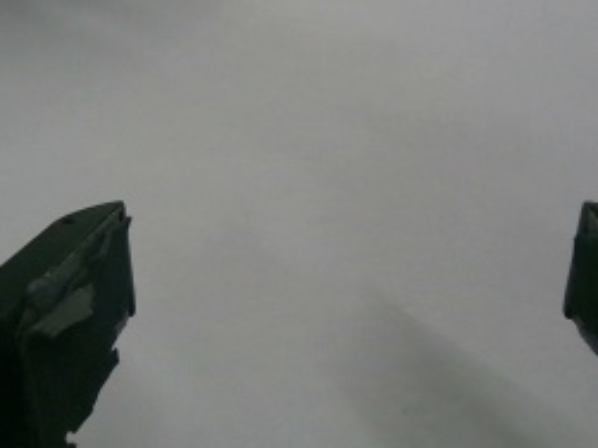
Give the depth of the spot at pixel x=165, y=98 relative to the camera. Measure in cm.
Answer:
approx. 20.6 cm
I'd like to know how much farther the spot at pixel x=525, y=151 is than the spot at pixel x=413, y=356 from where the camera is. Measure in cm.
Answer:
approx. 2.9 cm
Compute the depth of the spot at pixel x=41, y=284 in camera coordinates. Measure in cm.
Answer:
approx. 6.9 cm
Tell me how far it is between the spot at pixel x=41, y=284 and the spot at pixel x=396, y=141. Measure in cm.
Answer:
approx. 13.6 cm
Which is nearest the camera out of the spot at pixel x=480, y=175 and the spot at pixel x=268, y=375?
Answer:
the spot at pixel x=268, y=375
